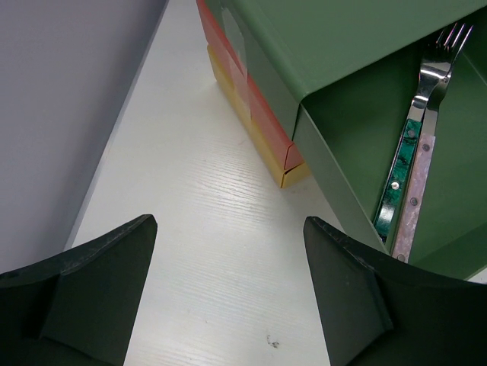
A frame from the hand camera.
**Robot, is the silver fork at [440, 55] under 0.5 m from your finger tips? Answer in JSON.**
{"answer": true}

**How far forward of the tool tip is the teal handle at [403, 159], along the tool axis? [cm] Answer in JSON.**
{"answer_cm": 8.6}

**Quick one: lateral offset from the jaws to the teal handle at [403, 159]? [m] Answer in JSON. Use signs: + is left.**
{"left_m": -0.136}

